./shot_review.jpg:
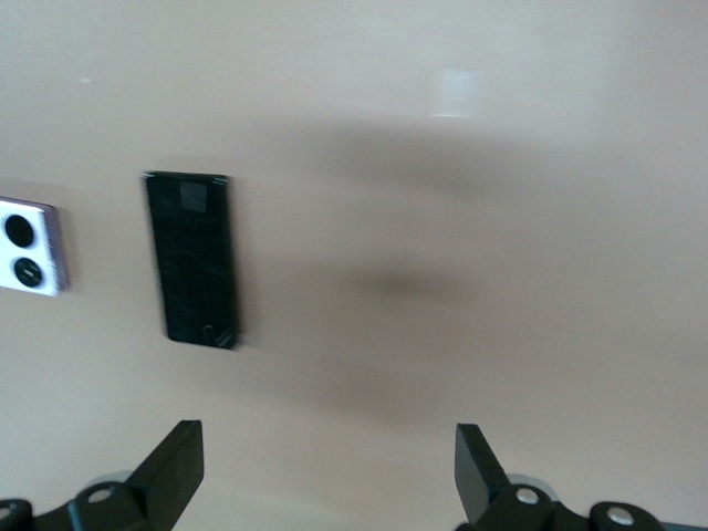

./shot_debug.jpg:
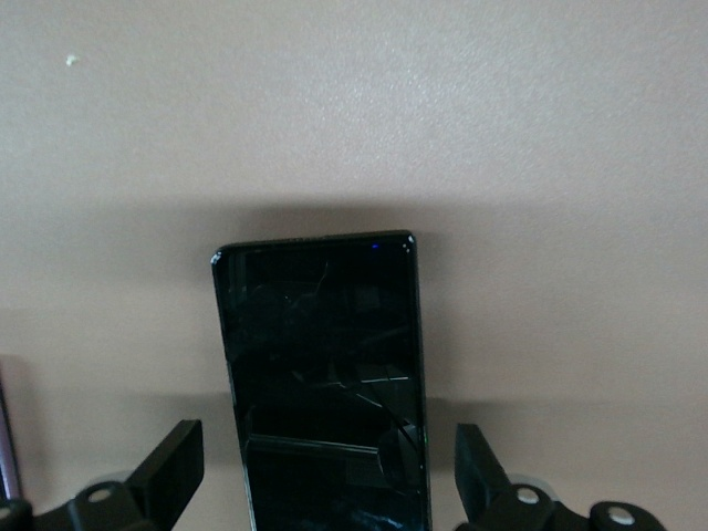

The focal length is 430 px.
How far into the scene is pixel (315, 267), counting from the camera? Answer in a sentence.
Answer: It's about 13.3cm away.
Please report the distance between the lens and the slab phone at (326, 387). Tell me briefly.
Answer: Somewhere near 14.1cm.
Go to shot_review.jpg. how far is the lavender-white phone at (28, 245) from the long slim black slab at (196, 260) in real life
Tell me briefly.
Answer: Around 16.1cm, point to point.
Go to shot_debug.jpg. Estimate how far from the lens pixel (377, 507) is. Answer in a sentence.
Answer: That's 14.8cm.
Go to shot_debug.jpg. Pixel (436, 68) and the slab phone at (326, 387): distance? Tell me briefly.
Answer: Around 10.9cm, point to point.
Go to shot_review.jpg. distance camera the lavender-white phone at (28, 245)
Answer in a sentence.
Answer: That's 38.5cm.
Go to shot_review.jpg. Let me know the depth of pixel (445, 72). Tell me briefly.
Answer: 28.4cm.
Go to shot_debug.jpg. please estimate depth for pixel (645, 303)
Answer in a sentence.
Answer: It's 15.0cm away.
